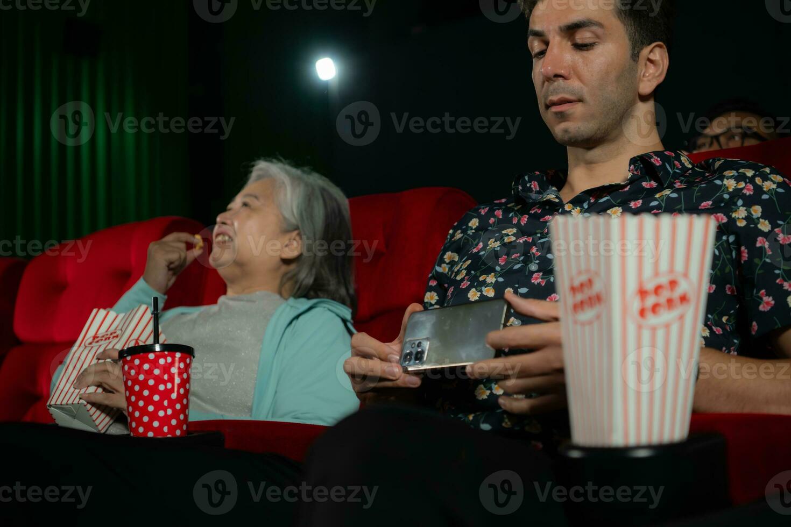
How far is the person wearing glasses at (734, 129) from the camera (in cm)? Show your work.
Edges: (685, 147), (785, 133)
True span ≈ 23.5 cm
Span in the image = √((785 - 685)² + (147 - 133)²) = 101 px
Focal length ≈ 770 px
Distance = focal length · true span / span in the image = 770 · 23.5 / 101 = 179.2 cm
